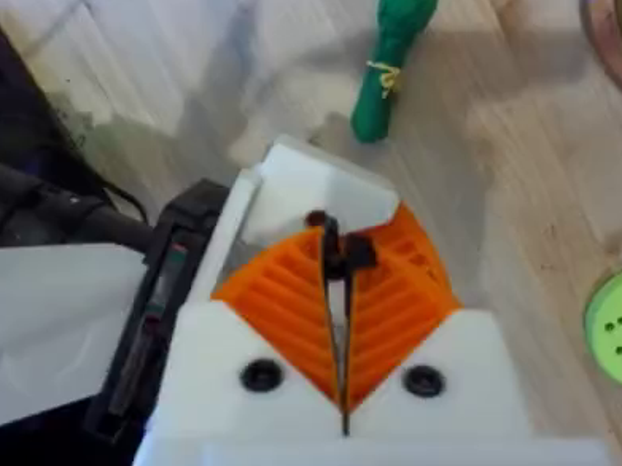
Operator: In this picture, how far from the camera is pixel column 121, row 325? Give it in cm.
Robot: Approximately 21.9 centimetres
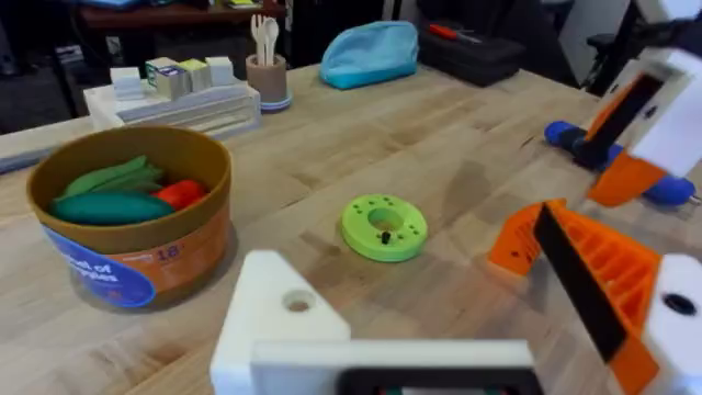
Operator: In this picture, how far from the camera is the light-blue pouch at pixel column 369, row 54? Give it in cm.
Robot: Approximately 72.2 centimetres
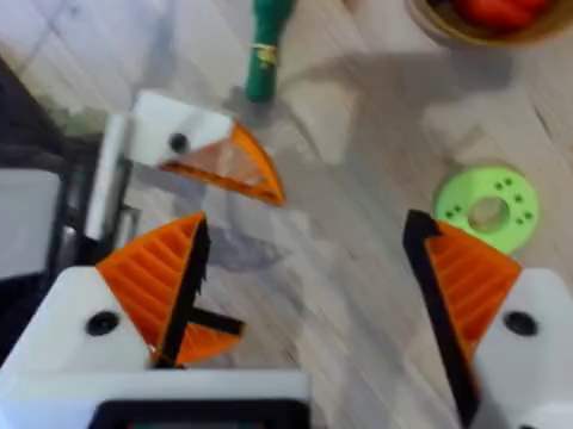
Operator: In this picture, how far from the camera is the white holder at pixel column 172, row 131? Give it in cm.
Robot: Approximately 23.9 centimetres
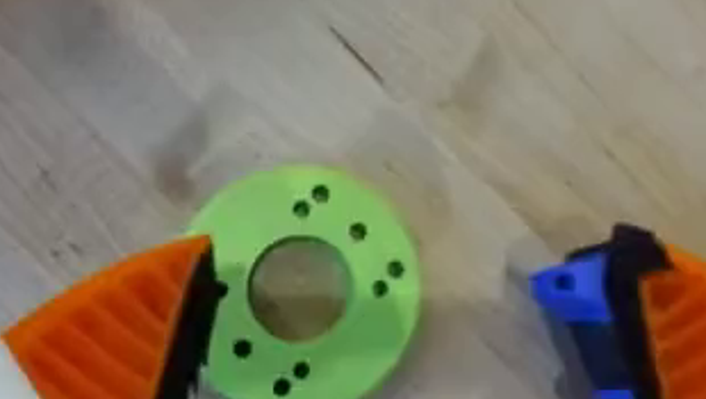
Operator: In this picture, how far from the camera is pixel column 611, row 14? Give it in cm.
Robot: Approximately 34.7 centimetres
